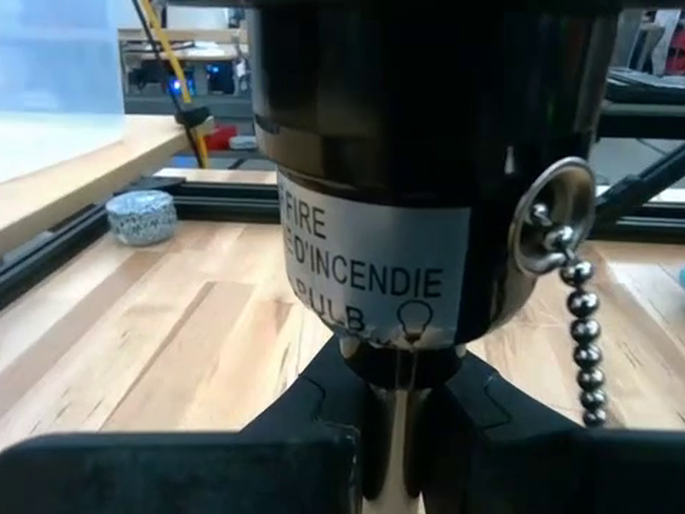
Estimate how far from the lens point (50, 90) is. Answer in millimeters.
567 mm
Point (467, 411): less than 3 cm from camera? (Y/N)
N
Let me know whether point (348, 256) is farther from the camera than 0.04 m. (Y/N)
Y
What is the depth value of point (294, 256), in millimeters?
70 mm
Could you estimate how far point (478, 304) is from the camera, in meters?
0.063 m
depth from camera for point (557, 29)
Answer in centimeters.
4.9 cm
